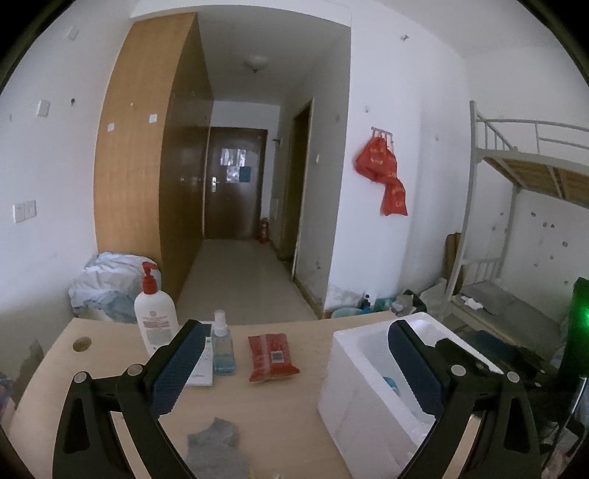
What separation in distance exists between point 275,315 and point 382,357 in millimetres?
1701

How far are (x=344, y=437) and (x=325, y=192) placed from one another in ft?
5.746

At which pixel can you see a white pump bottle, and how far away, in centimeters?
[155,316], 32.8 centimeters

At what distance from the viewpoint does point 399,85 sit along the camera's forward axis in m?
1.349

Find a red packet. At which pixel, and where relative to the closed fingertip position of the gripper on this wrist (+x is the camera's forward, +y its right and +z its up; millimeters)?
(270, 356), offset (248, -45, -145)

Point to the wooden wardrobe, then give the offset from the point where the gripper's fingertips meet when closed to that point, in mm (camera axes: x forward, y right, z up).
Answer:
(147, 147), offset (1033, -1009, 769)

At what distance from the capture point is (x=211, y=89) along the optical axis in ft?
8.484

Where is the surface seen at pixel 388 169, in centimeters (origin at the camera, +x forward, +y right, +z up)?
(144.3, 66.4, 62.2)

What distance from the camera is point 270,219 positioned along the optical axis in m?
3.875

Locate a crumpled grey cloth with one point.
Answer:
[217,446]

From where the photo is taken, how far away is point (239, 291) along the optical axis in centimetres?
224.9

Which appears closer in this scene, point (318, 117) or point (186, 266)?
point (318, 117)

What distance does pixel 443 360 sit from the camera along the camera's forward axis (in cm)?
7.0

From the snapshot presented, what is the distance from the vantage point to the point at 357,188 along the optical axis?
1.564 m

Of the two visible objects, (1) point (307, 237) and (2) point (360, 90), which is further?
(1) point (307, 237)

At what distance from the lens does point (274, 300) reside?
2.153m

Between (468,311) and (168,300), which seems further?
(468,311)

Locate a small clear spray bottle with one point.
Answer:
(223,348)

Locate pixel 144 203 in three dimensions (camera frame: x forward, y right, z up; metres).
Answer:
(1.282, -1.044, 0.366)

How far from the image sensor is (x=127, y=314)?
0.997 meters

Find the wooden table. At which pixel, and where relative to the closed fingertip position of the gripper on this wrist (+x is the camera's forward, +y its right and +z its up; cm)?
(276,405), offset (18.0, -3.1, -20.8)

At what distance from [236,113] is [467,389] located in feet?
14.029

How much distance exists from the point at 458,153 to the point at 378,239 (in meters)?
1.364
